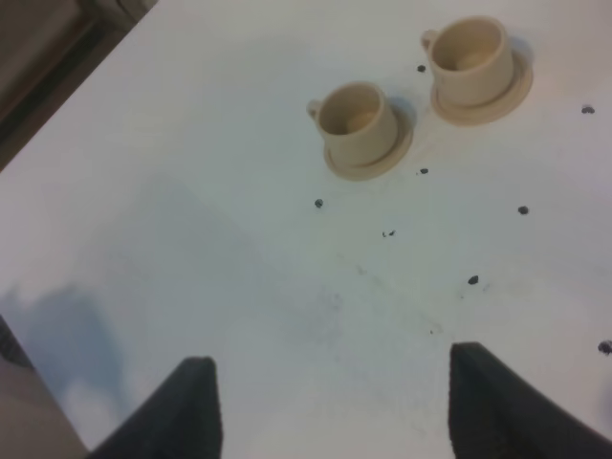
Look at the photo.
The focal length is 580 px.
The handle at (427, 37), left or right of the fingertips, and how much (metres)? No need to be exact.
right by 0.10 metres
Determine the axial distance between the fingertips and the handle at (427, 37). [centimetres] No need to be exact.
roughly 35 centimetres
